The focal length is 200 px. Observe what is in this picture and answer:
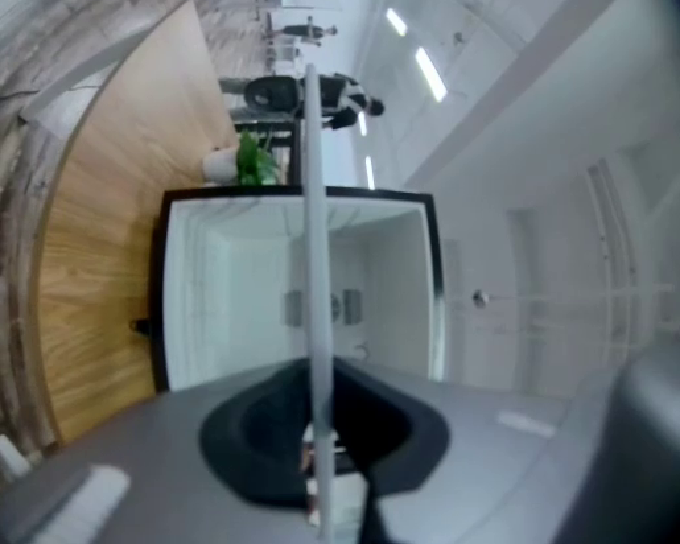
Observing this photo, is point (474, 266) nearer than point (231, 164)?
No

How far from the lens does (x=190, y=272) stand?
11.17 inches

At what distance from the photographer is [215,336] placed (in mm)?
366

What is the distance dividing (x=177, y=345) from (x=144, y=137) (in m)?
0.334

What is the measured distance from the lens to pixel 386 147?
3653mm

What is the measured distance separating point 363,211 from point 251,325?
1.141 ft

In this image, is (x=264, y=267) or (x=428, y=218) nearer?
(x=428, y=218)

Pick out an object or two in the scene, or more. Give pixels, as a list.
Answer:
- shelf (313, 254)

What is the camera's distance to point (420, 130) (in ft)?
8.685

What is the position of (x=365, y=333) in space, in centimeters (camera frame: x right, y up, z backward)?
(6.3, -15.1, -48.4)

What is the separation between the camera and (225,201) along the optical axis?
0.250 metres

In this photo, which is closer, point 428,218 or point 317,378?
point 317,378

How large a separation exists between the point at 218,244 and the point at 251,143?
0.250 meters

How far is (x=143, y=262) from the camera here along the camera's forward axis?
0.728ft

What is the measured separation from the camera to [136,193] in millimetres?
192

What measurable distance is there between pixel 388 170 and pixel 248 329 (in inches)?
160.39

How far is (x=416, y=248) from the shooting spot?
0.330 m

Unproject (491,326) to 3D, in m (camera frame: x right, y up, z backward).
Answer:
(2.108, -0.774, -2.431)
